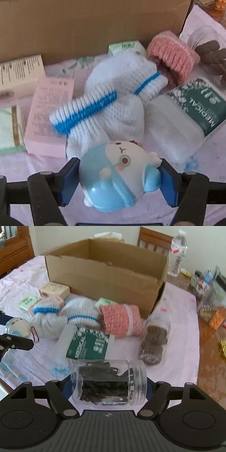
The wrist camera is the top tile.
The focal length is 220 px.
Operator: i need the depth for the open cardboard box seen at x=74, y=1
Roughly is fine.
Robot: Around 21 centimetres.
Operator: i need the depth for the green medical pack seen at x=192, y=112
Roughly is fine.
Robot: Around 20 centimetres.
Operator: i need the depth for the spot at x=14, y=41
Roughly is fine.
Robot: Around 23 centimetres.
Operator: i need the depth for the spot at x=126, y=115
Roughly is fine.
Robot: Around 19 centimetres.
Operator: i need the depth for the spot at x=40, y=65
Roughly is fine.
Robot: Around 24 centimetres.
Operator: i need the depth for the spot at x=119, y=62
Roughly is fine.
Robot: Around 22 centimetres.
